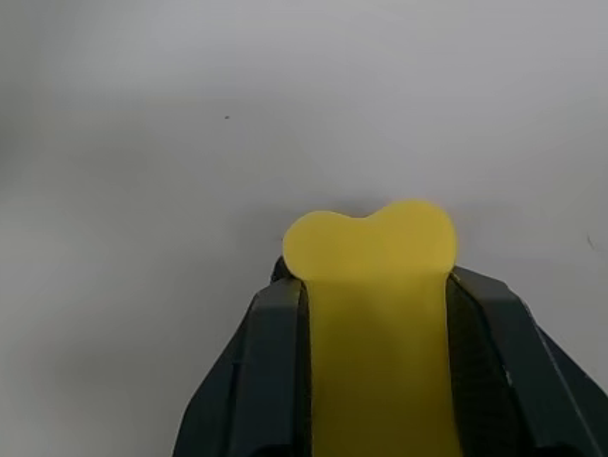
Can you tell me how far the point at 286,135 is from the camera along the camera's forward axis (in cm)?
13.1

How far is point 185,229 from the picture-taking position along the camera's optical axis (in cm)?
12.3

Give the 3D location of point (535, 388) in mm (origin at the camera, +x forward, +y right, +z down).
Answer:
(65, 27, 19)

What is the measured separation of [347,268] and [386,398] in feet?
0.071

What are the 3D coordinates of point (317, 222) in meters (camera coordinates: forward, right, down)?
(0.096, 0.002, -0.001)

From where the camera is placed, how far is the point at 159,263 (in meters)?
0.122

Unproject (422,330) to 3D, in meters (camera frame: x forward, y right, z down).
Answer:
(0.089, 0.019, 0.016)

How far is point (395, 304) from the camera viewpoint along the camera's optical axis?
0.089m

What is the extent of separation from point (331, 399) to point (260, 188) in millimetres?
56

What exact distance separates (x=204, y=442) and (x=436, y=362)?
0.041 metres

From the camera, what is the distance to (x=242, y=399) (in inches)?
2.55

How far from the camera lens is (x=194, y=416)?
0.066 m

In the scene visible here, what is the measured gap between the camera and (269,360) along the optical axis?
0.226 feet

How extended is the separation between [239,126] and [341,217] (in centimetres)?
4.7

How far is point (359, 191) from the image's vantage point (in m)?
0.127

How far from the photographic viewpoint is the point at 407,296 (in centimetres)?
9.0

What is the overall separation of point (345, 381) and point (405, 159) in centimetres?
6.1

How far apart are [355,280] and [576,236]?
0.064 metres
